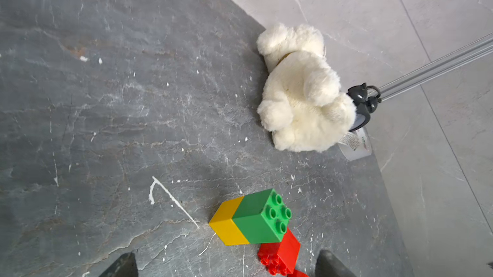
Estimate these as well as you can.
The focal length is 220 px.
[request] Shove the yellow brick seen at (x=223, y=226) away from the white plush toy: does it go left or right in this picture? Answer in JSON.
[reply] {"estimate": "left"}
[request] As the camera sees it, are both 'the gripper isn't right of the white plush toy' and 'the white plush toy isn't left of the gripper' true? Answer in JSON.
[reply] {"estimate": "yes"}
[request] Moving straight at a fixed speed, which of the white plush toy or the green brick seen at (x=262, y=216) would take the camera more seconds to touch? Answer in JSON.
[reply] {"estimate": "the white plush toy"}
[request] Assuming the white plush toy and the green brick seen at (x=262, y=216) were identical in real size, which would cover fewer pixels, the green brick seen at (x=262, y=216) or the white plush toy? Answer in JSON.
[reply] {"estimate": "the white plush toy"}
